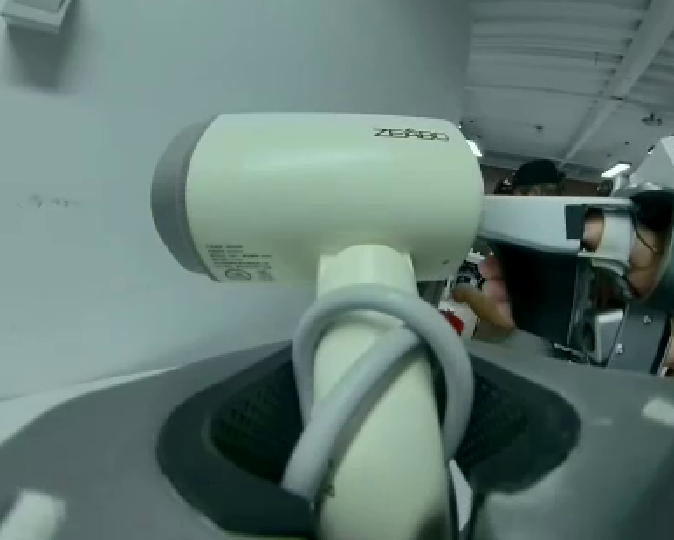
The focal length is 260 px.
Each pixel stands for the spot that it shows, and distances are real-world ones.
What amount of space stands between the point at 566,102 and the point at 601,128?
622 millimetres

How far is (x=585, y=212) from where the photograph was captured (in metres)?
0.109

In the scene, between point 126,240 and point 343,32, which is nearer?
point 126,240

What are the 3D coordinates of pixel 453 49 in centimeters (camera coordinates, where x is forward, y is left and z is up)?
(105.9, -65.0, 121.8)

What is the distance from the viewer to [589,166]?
2960 millimetres

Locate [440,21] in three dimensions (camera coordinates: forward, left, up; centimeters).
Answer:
(86.0, -49.9, 119.3)

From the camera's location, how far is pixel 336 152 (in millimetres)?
88

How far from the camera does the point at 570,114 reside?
1.907 meters

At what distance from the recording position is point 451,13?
2.962 ft

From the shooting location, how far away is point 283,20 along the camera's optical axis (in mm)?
387

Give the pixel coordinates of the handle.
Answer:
(378,476)

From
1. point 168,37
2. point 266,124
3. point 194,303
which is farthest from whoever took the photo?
point 194,303

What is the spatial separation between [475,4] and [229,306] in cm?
204.5

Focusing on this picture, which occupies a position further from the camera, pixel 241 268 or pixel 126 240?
pixel 126 240

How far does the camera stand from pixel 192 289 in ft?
1.601

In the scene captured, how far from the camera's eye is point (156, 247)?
0.406 meters

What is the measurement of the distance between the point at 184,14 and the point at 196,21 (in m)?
0.024

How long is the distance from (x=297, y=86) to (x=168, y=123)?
0.970 ft
